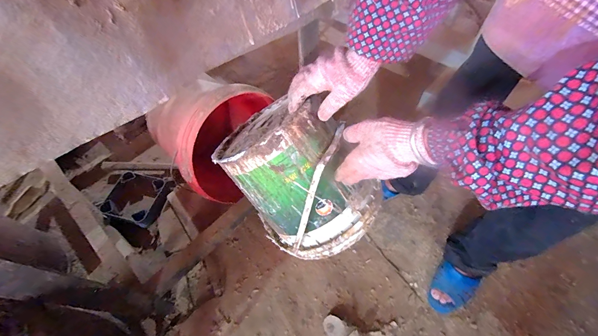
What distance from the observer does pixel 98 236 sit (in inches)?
25.07

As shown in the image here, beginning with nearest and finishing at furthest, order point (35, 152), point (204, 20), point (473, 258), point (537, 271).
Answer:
point (35, 152) → point (204, 20) → point (473, 258) → point (537, 271)

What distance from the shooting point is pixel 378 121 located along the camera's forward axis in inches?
14.09

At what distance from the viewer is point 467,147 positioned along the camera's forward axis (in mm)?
252

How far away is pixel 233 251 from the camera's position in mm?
723

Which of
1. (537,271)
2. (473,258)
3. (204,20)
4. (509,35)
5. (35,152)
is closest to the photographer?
(35,152)

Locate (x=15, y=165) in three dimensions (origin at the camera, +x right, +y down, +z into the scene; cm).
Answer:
(-21.1, -0.2, 20.0)

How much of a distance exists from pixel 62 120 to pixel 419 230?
0.798 metres

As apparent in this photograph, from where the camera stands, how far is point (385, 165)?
36.7cm

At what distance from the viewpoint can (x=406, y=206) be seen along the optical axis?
821mm

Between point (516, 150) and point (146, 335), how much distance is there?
2.607 feet

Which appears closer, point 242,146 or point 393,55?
point 393,55

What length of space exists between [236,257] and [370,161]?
498 millimetres

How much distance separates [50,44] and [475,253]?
0.761 meters

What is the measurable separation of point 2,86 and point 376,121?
0.353 meters

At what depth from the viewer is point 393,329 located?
638 mm

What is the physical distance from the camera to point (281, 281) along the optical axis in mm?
695

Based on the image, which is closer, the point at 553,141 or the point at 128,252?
the point at 553,141

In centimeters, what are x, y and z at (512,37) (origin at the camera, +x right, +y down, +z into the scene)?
(31.1, -19.0, 39.0)

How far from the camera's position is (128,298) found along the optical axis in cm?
54.4

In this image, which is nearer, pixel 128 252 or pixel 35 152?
pixel 35 152

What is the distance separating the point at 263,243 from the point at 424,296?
0.433 meters

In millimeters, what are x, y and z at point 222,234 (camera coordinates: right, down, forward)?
(-188, 163, 655)
